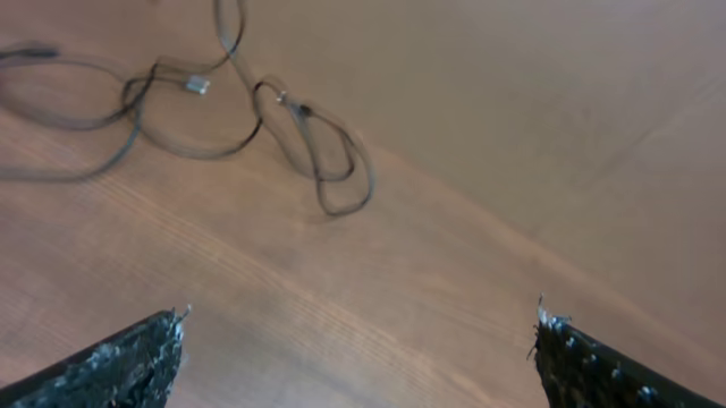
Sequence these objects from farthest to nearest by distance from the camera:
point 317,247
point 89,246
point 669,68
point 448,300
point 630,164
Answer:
point 630,164 → point 669,68 → point 448,300 → point 317,247 → point 89,246

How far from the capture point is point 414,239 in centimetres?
52.3

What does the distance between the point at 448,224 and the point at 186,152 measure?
393 millimetres

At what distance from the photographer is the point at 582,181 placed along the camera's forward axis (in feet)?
2.077

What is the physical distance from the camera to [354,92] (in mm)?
645

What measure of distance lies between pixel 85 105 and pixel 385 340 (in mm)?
415

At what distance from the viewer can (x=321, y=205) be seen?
0.478 m

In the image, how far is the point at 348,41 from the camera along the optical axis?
0.605m

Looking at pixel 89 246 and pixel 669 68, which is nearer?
pixel 89 246

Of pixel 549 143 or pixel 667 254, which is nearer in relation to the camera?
pixel 549 143

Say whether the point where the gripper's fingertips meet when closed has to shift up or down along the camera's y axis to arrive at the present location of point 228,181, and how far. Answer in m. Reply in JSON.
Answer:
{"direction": "up", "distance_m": 0.061}

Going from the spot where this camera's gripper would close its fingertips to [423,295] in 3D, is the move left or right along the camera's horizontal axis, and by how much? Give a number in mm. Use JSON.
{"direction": "right", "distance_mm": 74}

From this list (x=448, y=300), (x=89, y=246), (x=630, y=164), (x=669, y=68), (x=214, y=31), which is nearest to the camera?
(x=89, y=246)

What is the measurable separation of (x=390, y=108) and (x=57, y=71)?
0.459 m

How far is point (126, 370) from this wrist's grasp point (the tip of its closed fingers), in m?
0.052

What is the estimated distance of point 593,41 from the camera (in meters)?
0.527

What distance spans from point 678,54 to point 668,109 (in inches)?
3.06

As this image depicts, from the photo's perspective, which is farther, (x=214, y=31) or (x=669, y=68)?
(x=214, y=31)

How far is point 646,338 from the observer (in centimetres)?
64.5

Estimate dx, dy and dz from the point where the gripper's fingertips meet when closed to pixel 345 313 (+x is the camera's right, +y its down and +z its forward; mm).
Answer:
(-18, 77, 282)

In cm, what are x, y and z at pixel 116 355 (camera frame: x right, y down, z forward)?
(-4.8, 2.9, 7.1)

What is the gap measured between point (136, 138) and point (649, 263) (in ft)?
2.789

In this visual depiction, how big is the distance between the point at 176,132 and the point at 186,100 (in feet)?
0.254

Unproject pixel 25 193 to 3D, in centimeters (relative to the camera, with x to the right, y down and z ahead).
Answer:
(-28.6, -1.0, 30.8)

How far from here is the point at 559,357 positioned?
0.282 feet

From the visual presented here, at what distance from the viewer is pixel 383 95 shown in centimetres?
63.6

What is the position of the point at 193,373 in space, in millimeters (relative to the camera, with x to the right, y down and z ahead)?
(-128, 126, 274)
